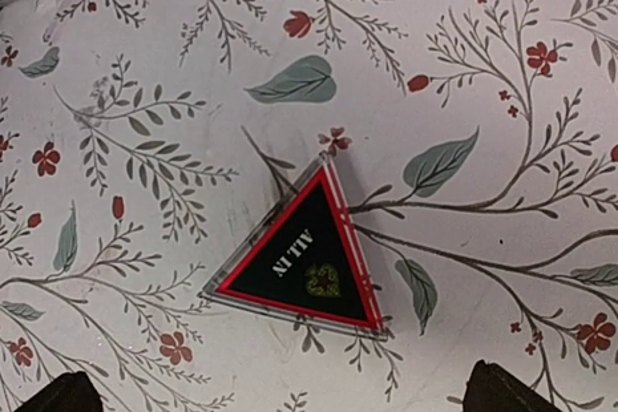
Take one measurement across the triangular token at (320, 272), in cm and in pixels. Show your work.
True size ≈ 5.8 cm
Opposite edges: (262, 222), (383, 328)
Size in pixels = √((383 − 262)² + (328 − 222)²) = 161 px
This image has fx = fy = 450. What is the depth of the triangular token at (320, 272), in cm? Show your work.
Depth = focal length × true size ÷ size in pixels = 450 × 5.8 ÷ 161 = 16.2 cm
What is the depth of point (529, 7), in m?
0.152
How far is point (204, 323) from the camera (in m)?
0.167
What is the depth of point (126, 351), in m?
0.174
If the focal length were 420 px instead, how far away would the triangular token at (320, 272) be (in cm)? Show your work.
Depth = focal length × true size ÷ size in pixels = 420 × 5.8 ÷ 161 = 15.1 cm
